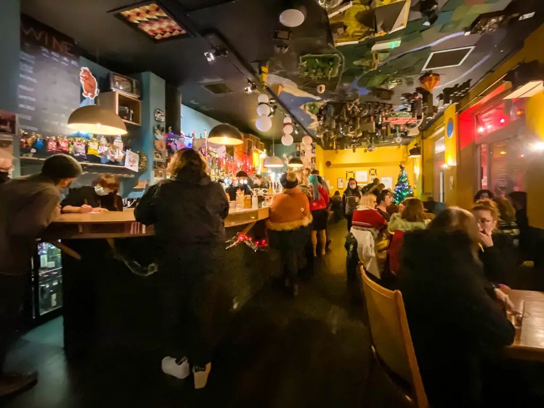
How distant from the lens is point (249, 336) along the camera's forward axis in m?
2.90

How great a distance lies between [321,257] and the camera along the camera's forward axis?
237 inches

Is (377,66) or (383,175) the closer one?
(377,66)

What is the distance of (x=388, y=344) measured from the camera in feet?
4.75

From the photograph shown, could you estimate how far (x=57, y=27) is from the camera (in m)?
3.62

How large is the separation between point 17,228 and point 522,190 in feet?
18.5

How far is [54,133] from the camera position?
3764 millimetres

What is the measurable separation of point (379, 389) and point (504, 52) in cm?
489

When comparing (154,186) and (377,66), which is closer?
(154,186)

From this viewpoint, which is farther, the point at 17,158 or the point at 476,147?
the point at 476,147

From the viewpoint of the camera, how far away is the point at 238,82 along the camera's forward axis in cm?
543

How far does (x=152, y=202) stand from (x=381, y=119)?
728 centimetres

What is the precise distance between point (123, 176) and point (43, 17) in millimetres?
2191

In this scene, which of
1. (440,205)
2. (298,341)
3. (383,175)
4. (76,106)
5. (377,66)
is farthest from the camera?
(383,175)

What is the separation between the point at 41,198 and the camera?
2.10m

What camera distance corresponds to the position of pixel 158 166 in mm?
5219

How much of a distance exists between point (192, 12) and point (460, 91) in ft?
17.6

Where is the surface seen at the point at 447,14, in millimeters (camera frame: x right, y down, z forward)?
(1949, -2102, 3424)

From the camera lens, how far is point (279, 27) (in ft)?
11.7

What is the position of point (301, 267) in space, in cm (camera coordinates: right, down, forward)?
(49, 106, 514)

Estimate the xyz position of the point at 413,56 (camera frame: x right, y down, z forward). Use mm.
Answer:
(2101, -2188, 4578)

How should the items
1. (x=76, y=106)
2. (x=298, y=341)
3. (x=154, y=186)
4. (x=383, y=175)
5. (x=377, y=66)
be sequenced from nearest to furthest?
(x=154, y=186) < (x=298, y=341) < (x=76, y=106) < (x=377, y=66) < (x=383, y=175)

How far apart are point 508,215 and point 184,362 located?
3849 mm
